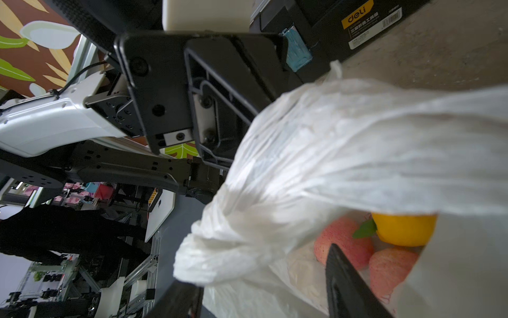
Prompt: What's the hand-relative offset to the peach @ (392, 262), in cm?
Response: 14.3cm right, 8.3cm down and 5.9cm forward to get there.

